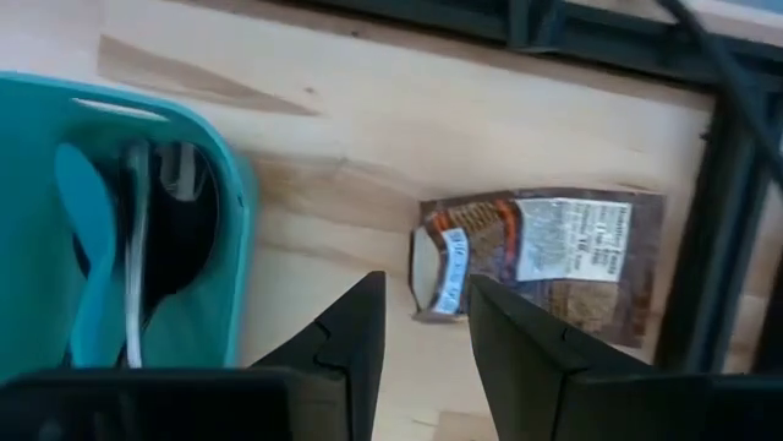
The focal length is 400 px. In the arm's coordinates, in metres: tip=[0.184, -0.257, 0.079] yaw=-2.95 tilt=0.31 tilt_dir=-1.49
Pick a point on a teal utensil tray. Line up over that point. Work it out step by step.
Teal utensil tray: pixel (55, 110)
Going straight down, the gripper lands at: (407, 250)
Offset right in the picture ~ -0.134 m
Offset up in the picture ~ 0.058 m
Picture right, in the arm's axes = (cos(yaw), sin(yaw)) = (cos(-2.95), sin(-2.95)) = (-0.982, -0.190)
Picture up, in the arm's axes = (-sin(yaw), cos(yaw)) = (0.190, -0.982)
Move = offset right * picture right + offset up * picture up = -0.134 * (-0.982, -0.190) + 0.058 * (0.190, -0.982) = (0.143, -0.031) m
New position = tip + move = (0.184, -0.257) + (0.143, -0.031) = (0.327, -0.288) m
Length of the move = sqrt(0.143**2 + (-0.031)**2) = 0.146 m
Lined up before the move (within 0.02 m)? 0.146 >= 0.02, so no
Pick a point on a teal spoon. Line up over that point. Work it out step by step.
Teal spoon: pixel (86, 196)
Going straight down, the gripper lands at: (407, 250)
Offset right in the picture ~ -0.139 m
Offset up in the picture ~ 0.026 m
Picture right, in the arm's axes = (cos(yaw), sin(yaw)) = (cos(-2.95), sin(-2.95)) = (-0.982, -0.190)
Picture up, in the arm's axes = (-sin(yaw), cos(yaw)) = (0.190, -0.982)
Move = offset right * picture right + offset up * picture up = -0.139 * (-0.982, -0.190) + 0.026 * (0.190, -0.982) = (0.141, 0.001) m
New position = tip + move = (0.184, -0.257) + (0.141, 0.001) = (0.325, -0.256) m
Length of the move = sqrt(0.141**2 + 0.001**2) = 0.141 m
Lined up before the move (within 0.02 m)? 0.141 >= 0.02, so no
